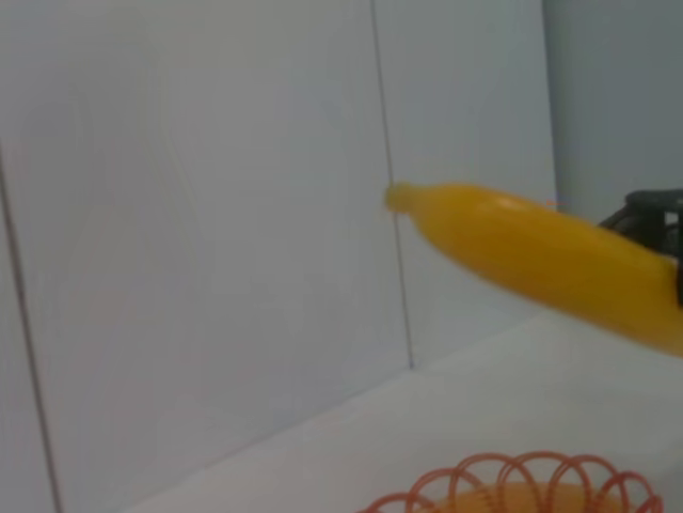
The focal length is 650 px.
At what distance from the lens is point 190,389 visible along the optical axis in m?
0.528

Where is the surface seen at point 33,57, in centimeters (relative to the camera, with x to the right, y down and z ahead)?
(-20.2, -13.6, 44.2)

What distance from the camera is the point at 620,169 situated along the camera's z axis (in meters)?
0.913

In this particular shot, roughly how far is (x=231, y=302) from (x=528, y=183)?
518 mm

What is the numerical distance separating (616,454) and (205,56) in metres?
0.440

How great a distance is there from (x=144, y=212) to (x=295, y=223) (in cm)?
15.0

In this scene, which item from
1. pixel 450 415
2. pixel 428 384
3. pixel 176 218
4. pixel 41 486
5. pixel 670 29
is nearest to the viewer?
pixel 41 486

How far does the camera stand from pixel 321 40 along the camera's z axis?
625mm

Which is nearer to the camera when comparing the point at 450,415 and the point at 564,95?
the point at 450,415

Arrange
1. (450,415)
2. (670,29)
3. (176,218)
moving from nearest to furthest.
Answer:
(176,218)
(450,415)
(670,29)

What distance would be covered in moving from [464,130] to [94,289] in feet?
1.624

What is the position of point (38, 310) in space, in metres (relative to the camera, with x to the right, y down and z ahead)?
(-0.201, 0.035, 0.446)

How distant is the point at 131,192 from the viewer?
491mm

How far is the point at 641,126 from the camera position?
88.5 cm

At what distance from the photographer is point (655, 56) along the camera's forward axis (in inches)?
33.81

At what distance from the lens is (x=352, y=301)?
2.157 feet

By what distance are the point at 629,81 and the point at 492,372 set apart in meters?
0.468

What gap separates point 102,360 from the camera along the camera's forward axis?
1.565ft

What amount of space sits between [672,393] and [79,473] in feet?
1.609

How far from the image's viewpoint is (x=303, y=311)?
61.1 centimetres

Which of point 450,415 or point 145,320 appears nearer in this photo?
point 145,320

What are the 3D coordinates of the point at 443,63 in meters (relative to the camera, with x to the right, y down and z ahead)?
(0.127, -0.229, 0.763)
